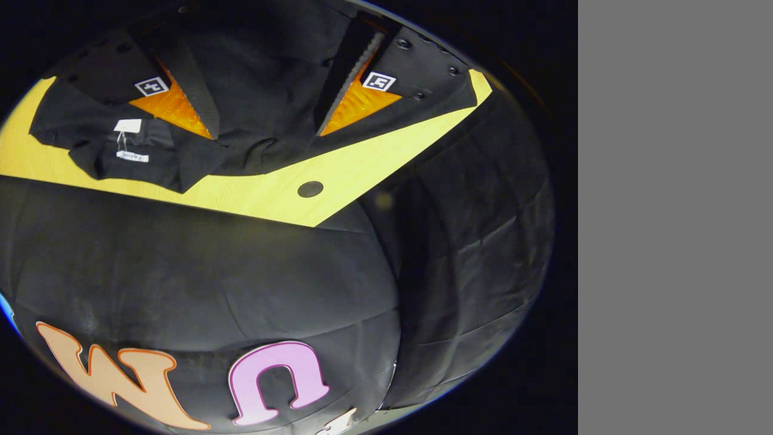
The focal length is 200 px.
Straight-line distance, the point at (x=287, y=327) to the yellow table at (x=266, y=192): 14.1in.
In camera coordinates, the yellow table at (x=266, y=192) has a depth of 14.8in.
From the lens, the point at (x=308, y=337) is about 16.4in away.
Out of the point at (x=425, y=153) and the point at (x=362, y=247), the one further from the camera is the point at (x=425, y=153).
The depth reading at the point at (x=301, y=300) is 18.3in.
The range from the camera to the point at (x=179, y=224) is 15.7in.
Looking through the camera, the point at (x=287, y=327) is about 16.2in away.
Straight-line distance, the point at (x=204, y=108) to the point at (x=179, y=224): 14.8in.
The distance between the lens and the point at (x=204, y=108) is 3.7in.
